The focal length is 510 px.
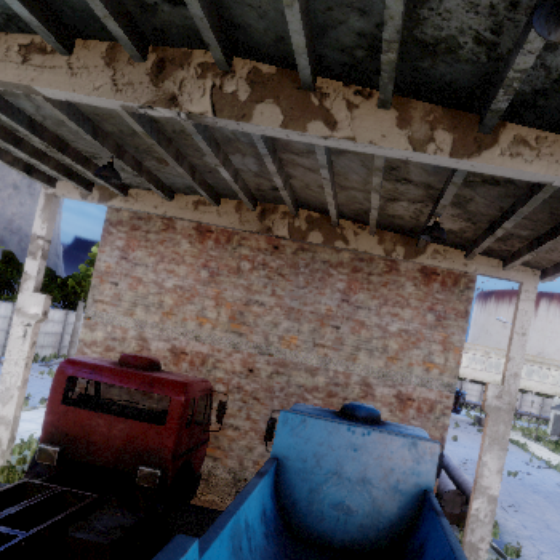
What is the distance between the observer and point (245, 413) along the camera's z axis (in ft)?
46.0

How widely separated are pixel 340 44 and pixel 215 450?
11.1 metres

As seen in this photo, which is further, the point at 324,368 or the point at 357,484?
the point at 324,368

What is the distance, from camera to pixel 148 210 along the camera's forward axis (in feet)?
47.5

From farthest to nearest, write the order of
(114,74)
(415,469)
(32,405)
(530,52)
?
(32,405)
(415,469)
(114,74)
(530,52)

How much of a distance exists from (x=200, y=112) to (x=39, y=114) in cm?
495

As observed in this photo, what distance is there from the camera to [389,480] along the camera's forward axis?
817cm

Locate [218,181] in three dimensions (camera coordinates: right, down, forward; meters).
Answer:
(-1.41, -2.30, 12.89)

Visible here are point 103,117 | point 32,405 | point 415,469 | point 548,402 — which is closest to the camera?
point 415,469

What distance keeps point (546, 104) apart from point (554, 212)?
355cm

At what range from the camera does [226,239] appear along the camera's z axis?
14.8 m

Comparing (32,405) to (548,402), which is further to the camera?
(548,402)

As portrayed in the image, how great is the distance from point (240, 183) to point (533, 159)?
23.8 ft

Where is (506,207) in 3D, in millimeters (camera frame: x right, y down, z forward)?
(4222, -1316, 9268)

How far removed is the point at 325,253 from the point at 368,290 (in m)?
1.58

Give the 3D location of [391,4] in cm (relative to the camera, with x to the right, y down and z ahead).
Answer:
(100, -239, 467)

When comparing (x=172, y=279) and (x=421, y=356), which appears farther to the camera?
(x=172, y=279)

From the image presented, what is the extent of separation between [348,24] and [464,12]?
129 cm

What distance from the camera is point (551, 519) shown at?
18.4 meters

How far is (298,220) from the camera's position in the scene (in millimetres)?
13779

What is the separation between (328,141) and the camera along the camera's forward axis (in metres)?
6.78

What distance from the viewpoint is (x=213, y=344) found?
47.4ft

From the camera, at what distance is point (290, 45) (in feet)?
21.2
